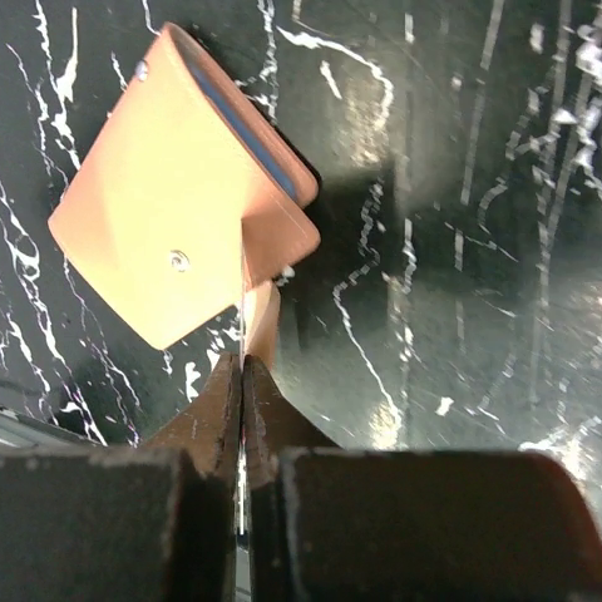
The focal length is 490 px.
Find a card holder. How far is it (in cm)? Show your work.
Location: (187, 181)
Edges: (106, 121), (252, 287)
Size in pixels = √((252 - 106)² + (287 - 121)²) = 221 px
Physical size ≈ 8.0 cm
Depth = focal length × physical size / size in pixels = 490 × 8.0 / 221 = 17.7 cm
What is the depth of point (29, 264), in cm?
26.8
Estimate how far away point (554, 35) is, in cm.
11.2
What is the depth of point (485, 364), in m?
0.16
